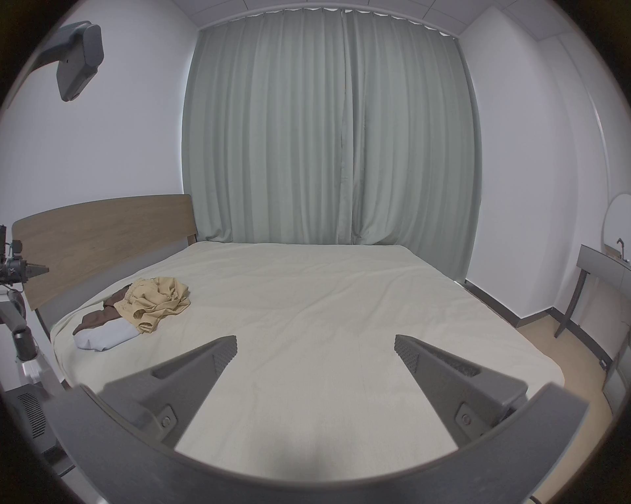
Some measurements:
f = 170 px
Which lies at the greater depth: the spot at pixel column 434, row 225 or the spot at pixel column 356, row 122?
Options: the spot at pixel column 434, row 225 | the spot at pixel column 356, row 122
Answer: the spot at pixel column 434, row 225
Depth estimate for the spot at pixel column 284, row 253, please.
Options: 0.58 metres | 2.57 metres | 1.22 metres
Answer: 1.22 metres
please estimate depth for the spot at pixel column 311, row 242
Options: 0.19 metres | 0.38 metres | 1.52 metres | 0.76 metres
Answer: 1.52 metres
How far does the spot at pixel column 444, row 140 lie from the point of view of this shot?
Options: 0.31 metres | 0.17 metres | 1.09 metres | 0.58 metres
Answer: 1.09 metres
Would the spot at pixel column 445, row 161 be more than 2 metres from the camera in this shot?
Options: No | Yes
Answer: No
